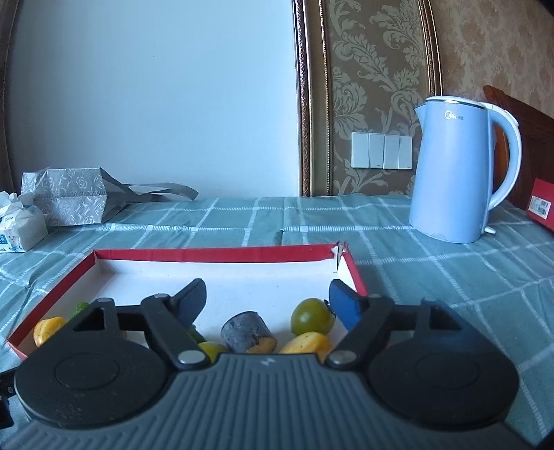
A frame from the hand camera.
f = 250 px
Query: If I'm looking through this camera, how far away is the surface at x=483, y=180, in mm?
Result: Approximately 304 millimeters.
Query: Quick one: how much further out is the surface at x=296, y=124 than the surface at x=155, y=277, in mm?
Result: by 348 millimeters
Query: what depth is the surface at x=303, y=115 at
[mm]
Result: Approximately 571 millimeters.
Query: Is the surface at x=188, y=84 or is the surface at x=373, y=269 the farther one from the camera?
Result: Farther: the surface at x=188, y=84
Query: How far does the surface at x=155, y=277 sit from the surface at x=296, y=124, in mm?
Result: Looks like 516 millimeters.
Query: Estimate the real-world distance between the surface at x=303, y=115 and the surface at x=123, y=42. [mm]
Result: About 625 millimeters apart.
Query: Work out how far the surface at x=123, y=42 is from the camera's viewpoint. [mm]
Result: About 577 millimeters from the camera.
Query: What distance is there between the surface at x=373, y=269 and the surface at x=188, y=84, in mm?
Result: Close to 650 millimeters.
